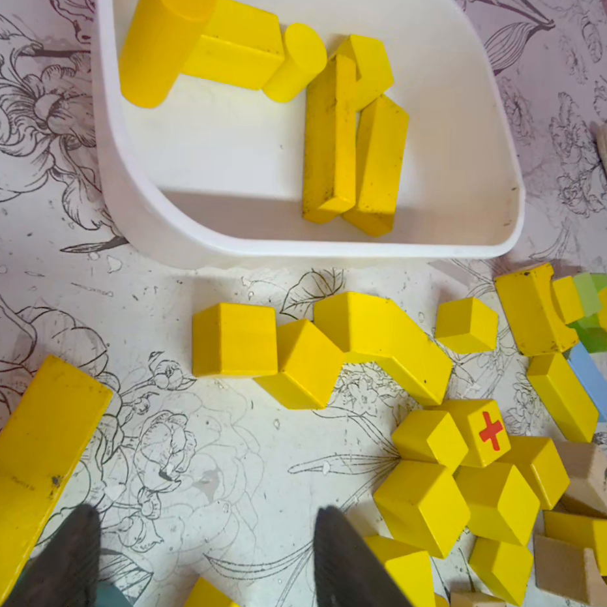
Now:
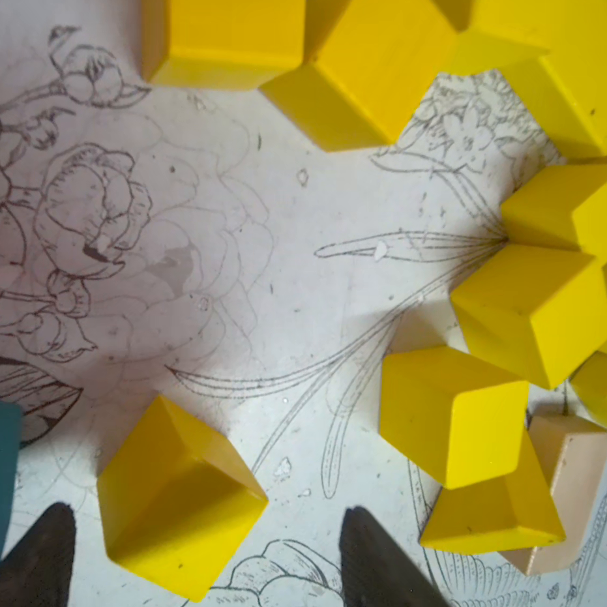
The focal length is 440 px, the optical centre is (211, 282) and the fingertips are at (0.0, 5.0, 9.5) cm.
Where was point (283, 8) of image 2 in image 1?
[268, 349]
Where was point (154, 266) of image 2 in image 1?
[197, 483]
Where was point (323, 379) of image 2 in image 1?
[302, 563]
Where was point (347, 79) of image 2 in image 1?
[298, 379]
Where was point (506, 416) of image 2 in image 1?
[419, 578]
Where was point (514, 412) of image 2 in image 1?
[423, 574]
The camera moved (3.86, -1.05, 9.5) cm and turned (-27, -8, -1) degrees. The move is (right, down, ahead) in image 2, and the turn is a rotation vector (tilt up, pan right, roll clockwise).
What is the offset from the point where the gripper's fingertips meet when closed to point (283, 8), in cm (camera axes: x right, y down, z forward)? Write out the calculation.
In image 1: (268, 349)
Lens distortion: small, but non-square pixels can throw off triangulation
Depth ≈ 9.0 cm
Right of the camera ≈ 1.5 cm
Down from the camera ≈ -5.3 cm
From the fingertips = (right, down, depth) - fingertips = (1.5, -5.3, 9.0) - (0.0, 5.0, 9.5) = (1.5, -10.3, -0.5) cm
Between the fingers? no
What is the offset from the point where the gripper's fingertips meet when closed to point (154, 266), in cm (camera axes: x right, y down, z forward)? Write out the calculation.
In image 1: (197, 483)
Lens distortion: small
Corrected for the turn = (197, 483) rotated by (27, 8, 1) degrees = (257, 264)
Disparity in x = 257 - 154 = 103 px
Pixels from centre = 257 - 211 = 46 px
Depth = (focal length · move right - pixels from centre · move ahead) / disparity = (440 · 3.86 - 46 · 9.5) / 103 = (1698.4 - 437) / 103 = 1261.4 / 103 = 12.2 cm
Right of the camera = (x - centre x) · depth / focal length = (154 - 211) · 12.2 / 440 = -1.6 cm
Down from the camera = (y - centre y) · depth / focal length = (266 - 282) · 12.2 / 440 = -0.4 cm
From the fingertips = (right, down, depth) - fingertips = (-1.6, -0.4, 12.2) - (0.0, 5.0, 9.5) = (-1.6, -5.4, 2.7) cm
Between the fingers? no
